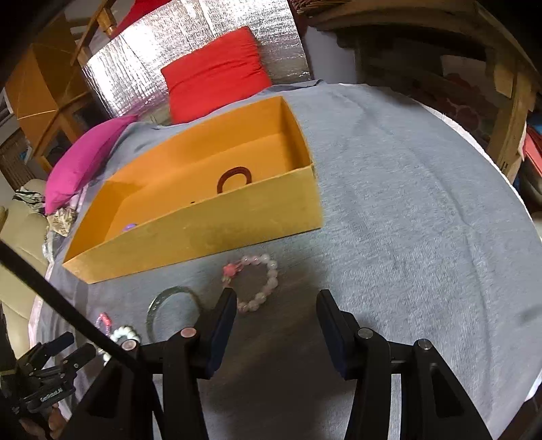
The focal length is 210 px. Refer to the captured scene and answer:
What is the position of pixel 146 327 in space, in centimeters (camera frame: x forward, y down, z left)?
(15.8, 8.5, 12.2)

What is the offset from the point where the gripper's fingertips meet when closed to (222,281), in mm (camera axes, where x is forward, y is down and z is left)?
(36, -1, 44)

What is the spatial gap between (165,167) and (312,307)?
12.71 inches

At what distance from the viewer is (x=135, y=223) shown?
0.251 meters

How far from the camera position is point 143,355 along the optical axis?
6.3 cm

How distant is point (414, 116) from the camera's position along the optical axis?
9.72 inches

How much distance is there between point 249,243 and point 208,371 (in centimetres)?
12.1

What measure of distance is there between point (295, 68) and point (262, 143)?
0.732 m

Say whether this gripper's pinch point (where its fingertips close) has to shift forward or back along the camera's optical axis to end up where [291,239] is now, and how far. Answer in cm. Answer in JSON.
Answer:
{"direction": "forward", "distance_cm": 4.3}

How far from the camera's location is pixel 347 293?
0.134m

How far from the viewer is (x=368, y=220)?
0.162 meters

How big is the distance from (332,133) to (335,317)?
24.8 centimetres

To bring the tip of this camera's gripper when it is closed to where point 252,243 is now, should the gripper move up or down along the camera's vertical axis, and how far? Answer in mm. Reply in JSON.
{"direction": "up", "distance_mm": 33}

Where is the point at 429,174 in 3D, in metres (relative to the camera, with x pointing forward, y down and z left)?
(0.170, -0.068, -0.165)

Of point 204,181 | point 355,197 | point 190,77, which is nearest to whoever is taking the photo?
point 355,197

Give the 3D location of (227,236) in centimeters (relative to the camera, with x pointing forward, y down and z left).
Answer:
(16.5, -0.2, 3.8)

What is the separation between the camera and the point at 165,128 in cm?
55.8

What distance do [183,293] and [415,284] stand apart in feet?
0.620

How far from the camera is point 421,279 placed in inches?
4.81

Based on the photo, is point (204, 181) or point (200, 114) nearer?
point (204, 181)

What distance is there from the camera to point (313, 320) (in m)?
0.130

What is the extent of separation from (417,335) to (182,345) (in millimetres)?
135

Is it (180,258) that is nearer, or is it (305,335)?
(305,335)

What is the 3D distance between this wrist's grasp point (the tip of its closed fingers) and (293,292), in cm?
2.1

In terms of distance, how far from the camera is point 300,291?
144mm

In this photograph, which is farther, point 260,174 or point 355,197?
point 260,174

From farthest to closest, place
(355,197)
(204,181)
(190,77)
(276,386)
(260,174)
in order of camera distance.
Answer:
(190,77) > (204,181) > (260,174) > (355,197) > (276,386)
